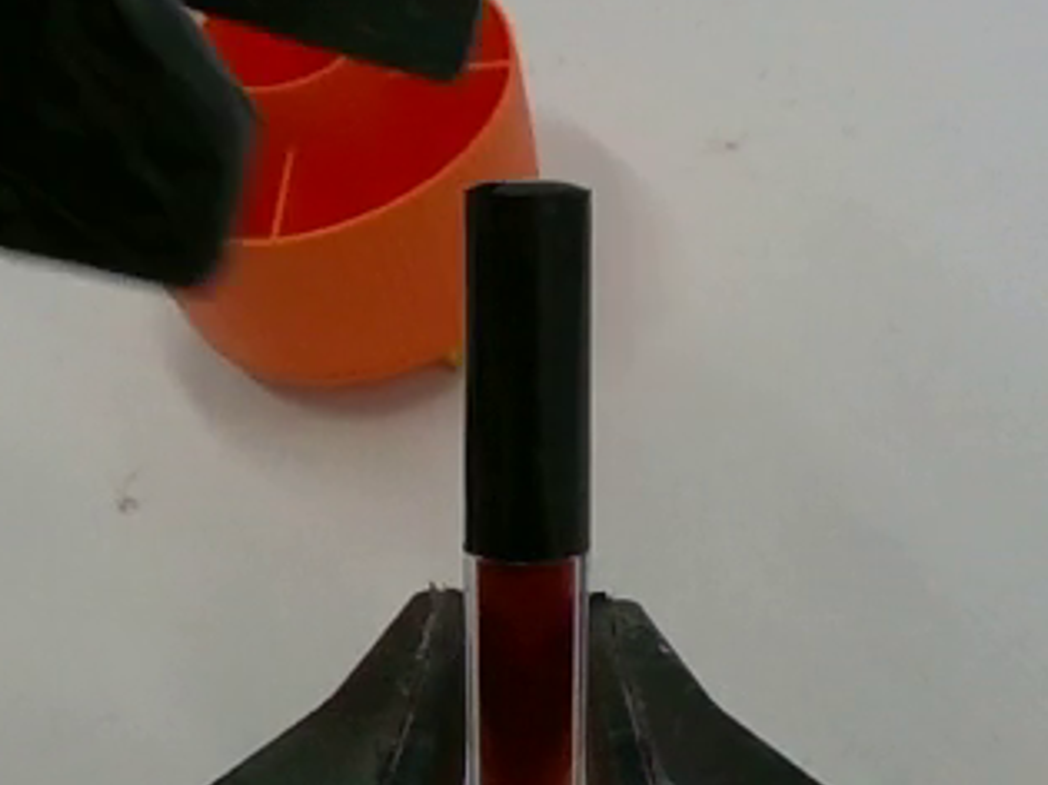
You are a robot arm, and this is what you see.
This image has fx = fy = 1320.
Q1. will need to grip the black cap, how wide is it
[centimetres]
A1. Close to 1.2 cm.

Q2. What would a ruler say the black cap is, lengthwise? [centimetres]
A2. Approximately 3.8 cm.

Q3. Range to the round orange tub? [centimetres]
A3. 42.1 cm, roughly.

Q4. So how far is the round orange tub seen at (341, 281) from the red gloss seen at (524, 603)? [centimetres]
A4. About 29.7 cm.

